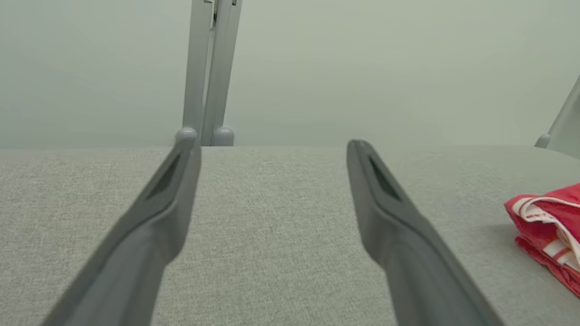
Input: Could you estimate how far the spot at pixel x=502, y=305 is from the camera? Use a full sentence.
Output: Along the camera's viewing axis, the spot at pixel x=502, y=305 is 26.2 centimeters out.
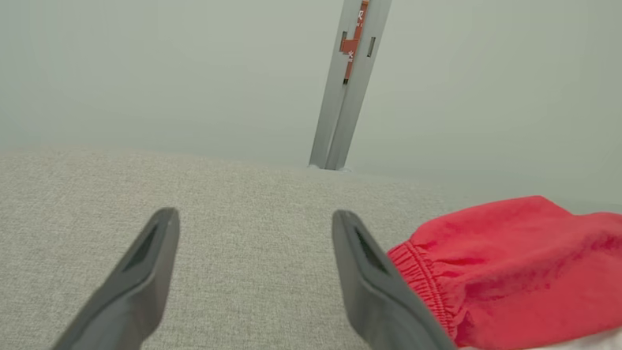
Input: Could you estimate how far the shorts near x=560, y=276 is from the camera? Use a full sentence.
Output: Along the camera's viewing axis, the shorts near x=560, y=276 is 26.3 centimeters out.
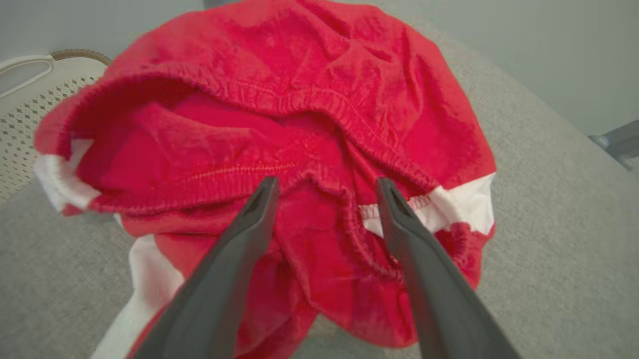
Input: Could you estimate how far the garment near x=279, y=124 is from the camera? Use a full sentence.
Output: Along the camera's viewing axis, the garment near x=279, y=124 is 11.9 centimeters out.
